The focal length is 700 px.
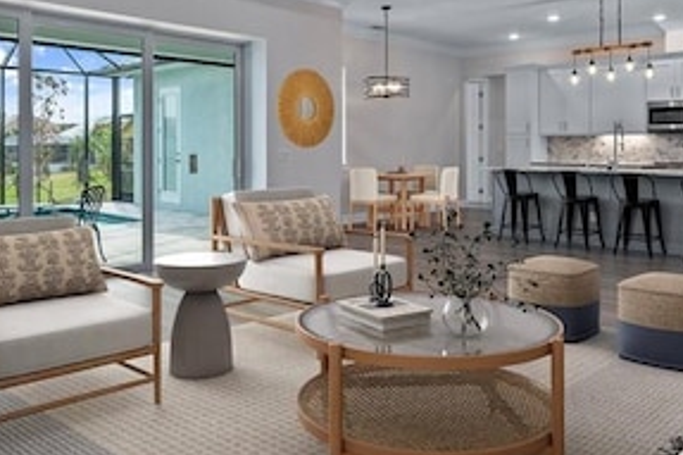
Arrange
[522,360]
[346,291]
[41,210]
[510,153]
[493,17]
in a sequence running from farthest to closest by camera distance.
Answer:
[510,153], [493,17], [41,210], [346,291], [522,360]

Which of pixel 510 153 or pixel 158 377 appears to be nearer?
pixel 158 377

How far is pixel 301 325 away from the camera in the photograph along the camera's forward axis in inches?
107

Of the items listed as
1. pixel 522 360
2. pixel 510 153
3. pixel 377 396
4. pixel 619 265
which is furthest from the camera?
pixel 510 153

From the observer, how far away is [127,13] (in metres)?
5.54

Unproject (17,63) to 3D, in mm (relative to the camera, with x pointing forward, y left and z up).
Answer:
(5163, 2455, 1256)

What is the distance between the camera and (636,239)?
794 centimetres

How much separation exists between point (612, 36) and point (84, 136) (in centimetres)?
790

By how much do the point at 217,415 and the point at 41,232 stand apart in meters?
1.24

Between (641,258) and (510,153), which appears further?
(510,153)

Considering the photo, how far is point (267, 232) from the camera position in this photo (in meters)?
4.60

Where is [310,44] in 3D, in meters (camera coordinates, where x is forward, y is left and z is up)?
(7.14, 0.33, 1.94)

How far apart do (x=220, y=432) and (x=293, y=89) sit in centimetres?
459

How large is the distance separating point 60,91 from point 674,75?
8023 millimetres

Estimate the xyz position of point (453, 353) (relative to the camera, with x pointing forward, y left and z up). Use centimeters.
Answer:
(241, -37, -41)

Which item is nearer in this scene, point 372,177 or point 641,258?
point 641,258

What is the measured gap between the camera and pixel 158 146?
245 inches

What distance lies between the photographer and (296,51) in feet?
23.0

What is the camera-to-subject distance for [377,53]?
10.1m

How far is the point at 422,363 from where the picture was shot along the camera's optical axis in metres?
2.33

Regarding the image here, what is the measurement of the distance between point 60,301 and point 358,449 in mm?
1674

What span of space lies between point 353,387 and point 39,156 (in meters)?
3.59

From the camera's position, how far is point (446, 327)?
2.75m
